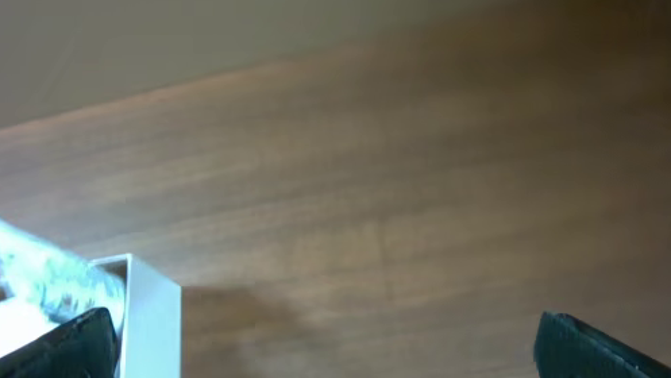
Operator: Along the viewing direction, how far away is the spot at (x=153, y=281) in inches?
Robot: Approx. 17 in.
Operator: Along the viewing direction, how far away is the spot at (x=41, y=39) in inches?
Robot: Approx. 21 in.
Operator: Along the viewing direction, how far away is the spot at (x=274, y=257) in inches?
Robot: Approx. 19 in.
Operator: Along the viewing direction, how far away is the spot at (x=527, y=12) in inches?
Robot: Approx. 24 in.
Operator: Along the viewing direction, how far away is the spot at (x=612, y=204) in inches?
Robot: Approx. 18 in.
